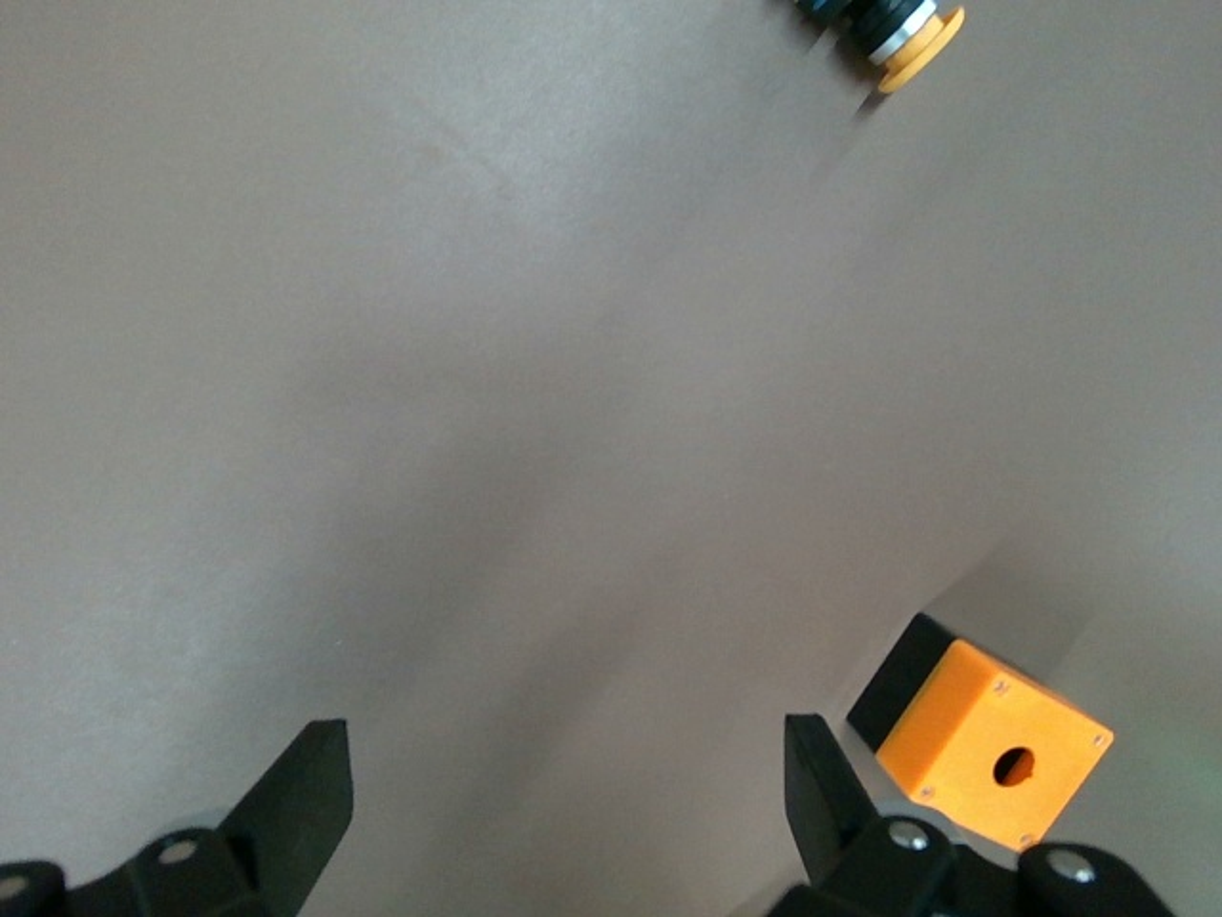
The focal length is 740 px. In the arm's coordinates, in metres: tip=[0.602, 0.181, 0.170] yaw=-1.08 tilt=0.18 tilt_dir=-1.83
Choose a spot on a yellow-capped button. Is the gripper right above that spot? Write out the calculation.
Yellow-capped button: at (898, 29)
Going straight down, the gripper lands at: (535, 505)
Gap right in the picture ≈ 0.144 m
Gap up in the picture ≈ 0.188 m
Picture right, in the arm's axes = (cos(yaw), sin(yaw)) = (cos(-1.08), sin(-1.08)) = (0.471, -0.882)
Picture up, in the arm's axes = (-sin(yaw), cos(yaw)) = (0.882, 0.471)
Move = gap right · picture right + gap up · picture up = 0.144 · (0.471, -0.882) + 0.188 · (0.882, 0.471) = (0.234, -0.038) m
Target = tip + move = (0.602, 0.181) + (0.234, -0.038) = (0.836, 0.143) m
Distance to move = √(0.234² + (-0.038)²) = 0.237 m
Lined up (within 0.02 m)? 0.237 ≥ 0.02, so no
